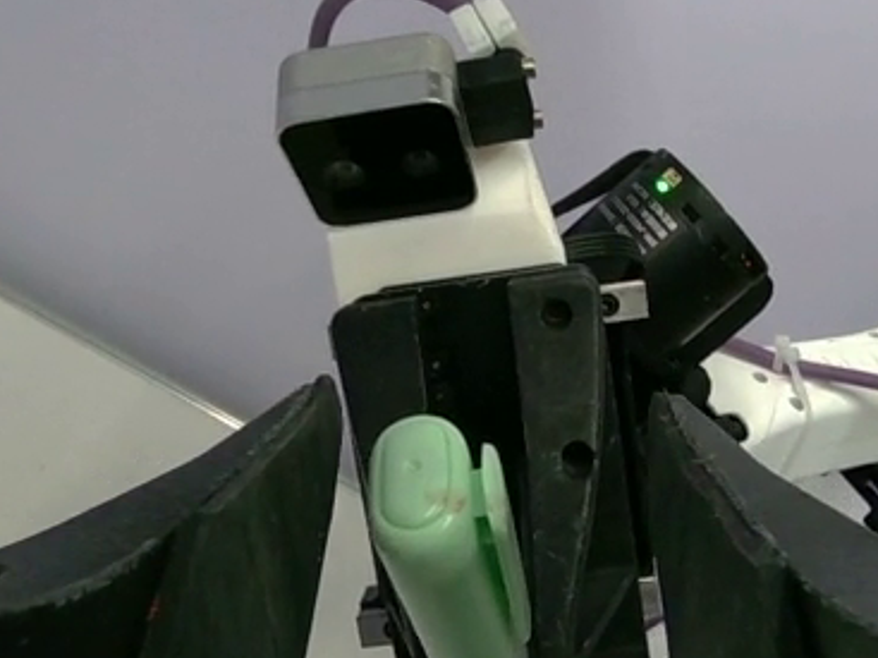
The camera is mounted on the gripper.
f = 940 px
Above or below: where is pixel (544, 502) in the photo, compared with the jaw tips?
below
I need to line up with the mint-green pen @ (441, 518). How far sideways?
0.6cm left
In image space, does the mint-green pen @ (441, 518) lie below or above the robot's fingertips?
below
